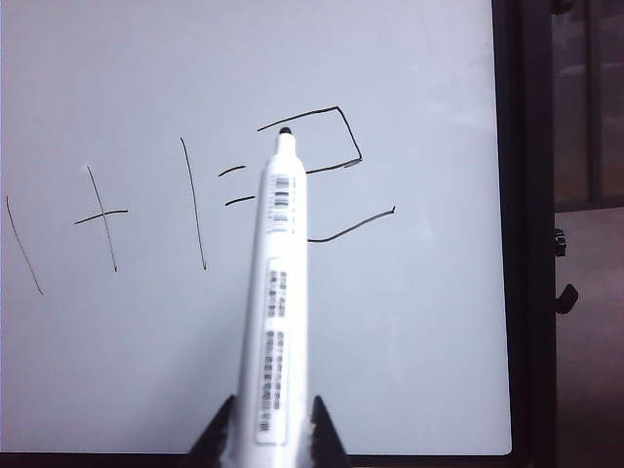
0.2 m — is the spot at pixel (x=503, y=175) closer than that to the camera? no
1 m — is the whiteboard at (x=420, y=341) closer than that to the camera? yes
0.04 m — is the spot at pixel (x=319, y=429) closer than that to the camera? no
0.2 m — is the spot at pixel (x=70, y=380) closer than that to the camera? no
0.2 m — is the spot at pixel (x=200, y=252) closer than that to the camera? no
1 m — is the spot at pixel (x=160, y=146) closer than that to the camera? yes
